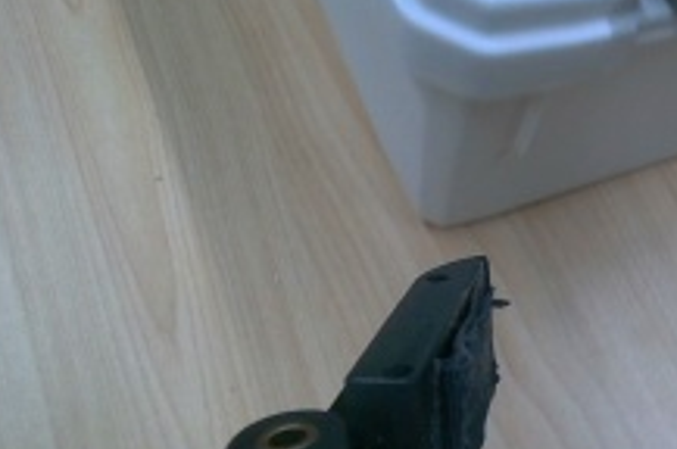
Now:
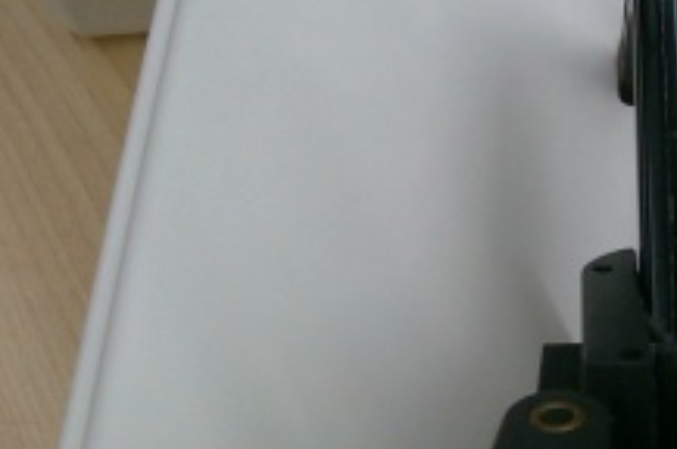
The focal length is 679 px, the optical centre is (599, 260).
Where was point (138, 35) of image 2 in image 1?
[455, 214]
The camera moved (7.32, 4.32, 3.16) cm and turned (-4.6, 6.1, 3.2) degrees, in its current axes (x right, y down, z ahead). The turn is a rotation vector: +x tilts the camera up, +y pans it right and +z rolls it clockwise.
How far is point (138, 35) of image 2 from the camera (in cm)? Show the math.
Same point in image 1: (455, 214)
Lens distortion: small
Corrected for the turn = (455, 214) rotated by (4.6, -6.1, -3.2) degrees = (372, 167)
Disparity in x = 372 - 138 = 234 px
Pixels from centre = 372 - 599 = -227 px
Depth = (focal length * move right - pixels from centre * move ahead) / disparity = (679 * 7.32 - (-227) * 3.16) / 234 = (4970.28 - (-717.32)) / 234 = 5687.6 / 234 = 24.3 cm
